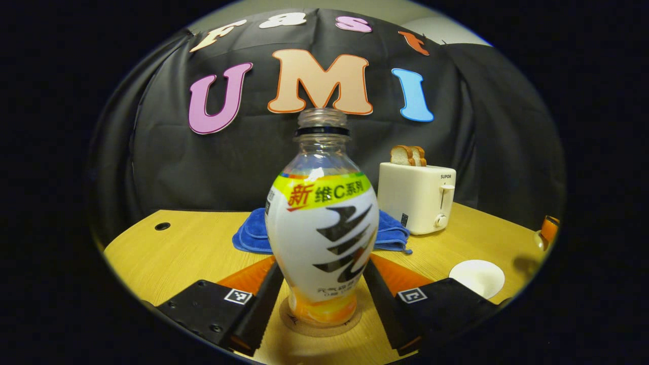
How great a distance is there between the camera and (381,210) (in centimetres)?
39.9

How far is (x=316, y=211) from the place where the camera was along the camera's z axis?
0.228 feet

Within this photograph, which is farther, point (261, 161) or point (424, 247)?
point (261, 161)

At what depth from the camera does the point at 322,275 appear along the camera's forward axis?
0.253ft

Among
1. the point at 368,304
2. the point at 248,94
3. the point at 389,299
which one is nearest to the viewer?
the point at 389,299

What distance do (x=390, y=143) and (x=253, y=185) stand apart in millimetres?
514

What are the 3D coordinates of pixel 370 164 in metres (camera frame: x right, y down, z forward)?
(0.157, -0.083, 0.552)

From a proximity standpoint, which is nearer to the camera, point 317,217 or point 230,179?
point 317,217

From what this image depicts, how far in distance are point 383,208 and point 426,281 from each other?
0.332 meters

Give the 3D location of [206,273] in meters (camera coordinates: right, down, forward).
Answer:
(-0.170, 0.142, 0.149)

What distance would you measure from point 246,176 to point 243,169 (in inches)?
1.09

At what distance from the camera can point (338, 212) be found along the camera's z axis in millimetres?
71

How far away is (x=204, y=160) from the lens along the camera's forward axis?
45.9 centimetres

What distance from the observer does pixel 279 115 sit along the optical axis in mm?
474

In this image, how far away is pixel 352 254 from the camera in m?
0.077

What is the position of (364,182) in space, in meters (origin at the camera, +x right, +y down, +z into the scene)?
(0.020, -0.001, 0.084)

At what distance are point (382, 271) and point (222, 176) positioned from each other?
0.568 m

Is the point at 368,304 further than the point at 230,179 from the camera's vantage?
No

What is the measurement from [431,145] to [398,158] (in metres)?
0.324

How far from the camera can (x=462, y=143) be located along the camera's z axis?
0.514 meters

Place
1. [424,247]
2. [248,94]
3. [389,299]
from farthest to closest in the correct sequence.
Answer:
[248,94] → [424,247] → [389,299]

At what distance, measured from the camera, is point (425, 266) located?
0.622ft

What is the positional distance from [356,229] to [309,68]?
64.1 centimetres
